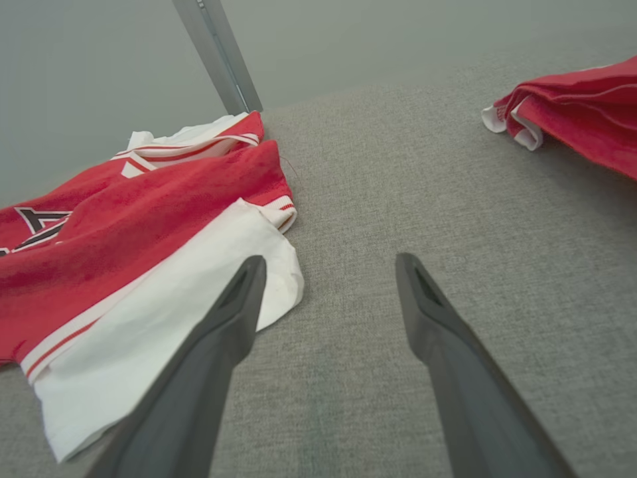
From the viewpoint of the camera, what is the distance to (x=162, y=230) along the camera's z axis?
7.29 inches

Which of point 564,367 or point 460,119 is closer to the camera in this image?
point 564,367

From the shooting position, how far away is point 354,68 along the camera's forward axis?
624mm

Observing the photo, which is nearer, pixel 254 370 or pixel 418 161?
pixel 254 370

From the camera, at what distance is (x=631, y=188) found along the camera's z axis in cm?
15.0

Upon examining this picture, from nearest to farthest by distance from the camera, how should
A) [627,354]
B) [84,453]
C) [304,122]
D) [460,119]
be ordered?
[627,354], [84,453], [460,119], [304,122]

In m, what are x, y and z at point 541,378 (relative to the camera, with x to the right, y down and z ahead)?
(0.076, 0.048, 0.111)

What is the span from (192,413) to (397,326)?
9.2 centimetres

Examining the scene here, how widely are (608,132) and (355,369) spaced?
0.479 feet

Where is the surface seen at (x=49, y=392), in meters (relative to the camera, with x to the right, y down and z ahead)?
(-0.126, 0.072, 0.147)

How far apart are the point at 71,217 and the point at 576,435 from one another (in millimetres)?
261

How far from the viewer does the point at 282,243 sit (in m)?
0.167

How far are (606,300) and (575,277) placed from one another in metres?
0.013

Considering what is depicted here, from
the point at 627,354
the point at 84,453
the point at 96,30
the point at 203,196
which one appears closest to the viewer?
the point at 627,354

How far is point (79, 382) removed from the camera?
149 millimetres

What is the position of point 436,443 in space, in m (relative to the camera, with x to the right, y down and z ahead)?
(0.039, 0.067, 0.107)

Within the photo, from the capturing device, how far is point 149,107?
654 millimetres

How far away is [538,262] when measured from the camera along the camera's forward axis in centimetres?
13.9

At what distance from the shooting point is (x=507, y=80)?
25.5 centimetres

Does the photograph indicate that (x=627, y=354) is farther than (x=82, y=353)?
No

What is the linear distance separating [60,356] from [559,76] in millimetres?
279

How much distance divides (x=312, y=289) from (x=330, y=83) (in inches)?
23.20

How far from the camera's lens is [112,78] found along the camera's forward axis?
0.611m
